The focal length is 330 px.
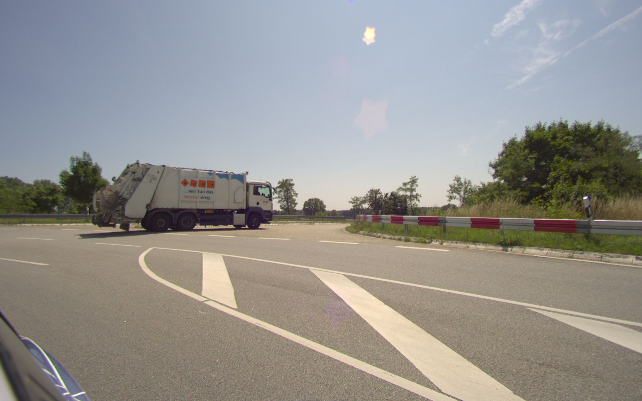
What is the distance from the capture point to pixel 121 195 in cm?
1636

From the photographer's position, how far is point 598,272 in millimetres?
5855

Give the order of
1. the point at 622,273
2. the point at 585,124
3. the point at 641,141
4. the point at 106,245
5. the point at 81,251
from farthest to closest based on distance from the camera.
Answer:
the point at 585,124, the point at 641,141, the point at 106,245, the point at 81,251, the point at 622,273

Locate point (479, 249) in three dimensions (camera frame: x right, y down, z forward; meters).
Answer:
(4.31, 1.28, 8.78)

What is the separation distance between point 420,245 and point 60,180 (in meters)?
38.3

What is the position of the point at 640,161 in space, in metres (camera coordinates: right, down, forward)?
(17.66, -1.99, 18.15)

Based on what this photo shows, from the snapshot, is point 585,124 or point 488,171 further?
point 488,171

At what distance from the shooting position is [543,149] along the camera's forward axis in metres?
27.1

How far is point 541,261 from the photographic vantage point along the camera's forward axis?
7.01 meters

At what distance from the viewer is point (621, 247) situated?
23.7 ft

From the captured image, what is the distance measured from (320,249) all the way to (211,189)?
11376 mm

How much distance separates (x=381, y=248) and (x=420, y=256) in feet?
5.49

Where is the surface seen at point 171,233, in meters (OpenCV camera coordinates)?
(-7.41, 1.70, 17.05)

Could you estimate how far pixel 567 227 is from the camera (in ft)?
27.1

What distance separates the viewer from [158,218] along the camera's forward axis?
17740mm

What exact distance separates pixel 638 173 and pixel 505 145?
1173 centimetres

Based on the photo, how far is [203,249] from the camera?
416 inches

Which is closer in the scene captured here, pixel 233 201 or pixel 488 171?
pixel 233 201

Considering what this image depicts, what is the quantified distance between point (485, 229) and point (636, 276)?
5008 mm

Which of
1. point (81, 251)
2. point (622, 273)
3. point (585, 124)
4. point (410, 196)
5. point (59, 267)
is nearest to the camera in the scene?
point (622, 273)

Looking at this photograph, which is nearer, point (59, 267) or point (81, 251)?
point (59, 267)

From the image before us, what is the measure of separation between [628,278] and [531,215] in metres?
6.19

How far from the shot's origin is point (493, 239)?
9.33m
